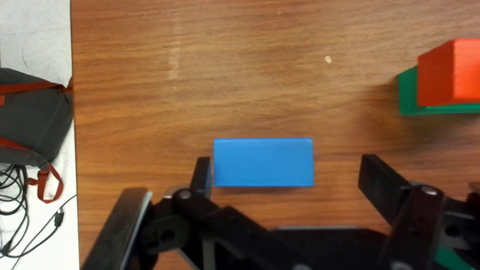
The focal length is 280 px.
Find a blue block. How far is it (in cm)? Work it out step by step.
Position in the image: (264, 162)
Endpoints: (263, 138), (263, 186)
Apparent span = 186 - 138 = 48 px
Real span ≈ 3.0 cm
Distance from the camera = focal length · real span / apparent span = 280 · 3.0 / 48 = 17.5 cm
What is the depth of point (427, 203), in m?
0.105
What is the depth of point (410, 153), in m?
0.188
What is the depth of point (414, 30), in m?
0.190
